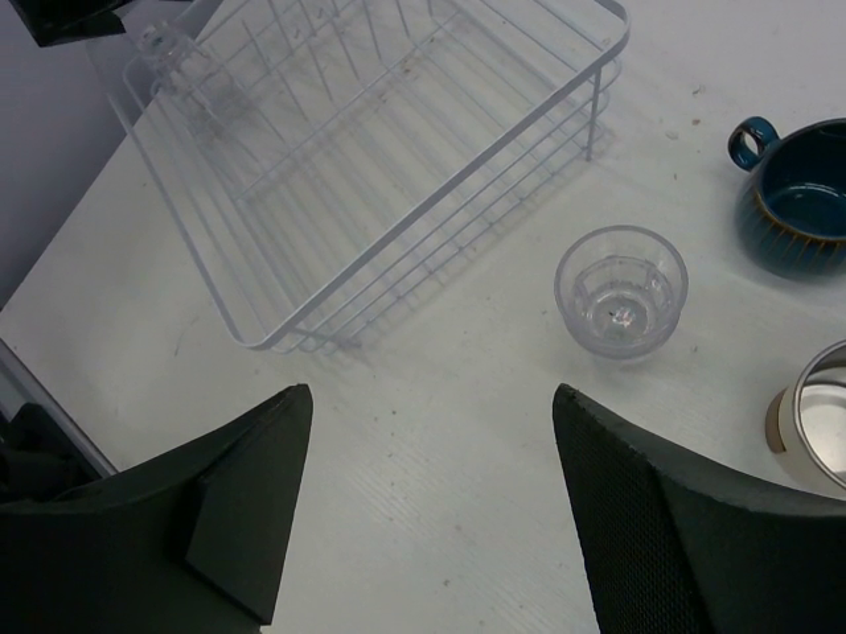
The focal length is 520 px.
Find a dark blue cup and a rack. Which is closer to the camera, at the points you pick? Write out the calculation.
Dark blue cup: pixel (791, 205), depth ≈ 33.9 cm
Rack: pixel (403, 124), depth ≈ 47.2 cm
Compare the depths: 33.9 < 47.2
Answer: dark blue cup
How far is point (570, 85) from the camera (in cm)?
29.5
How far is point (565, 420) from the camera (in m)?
0.14
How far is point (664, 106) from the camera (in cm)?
39.4
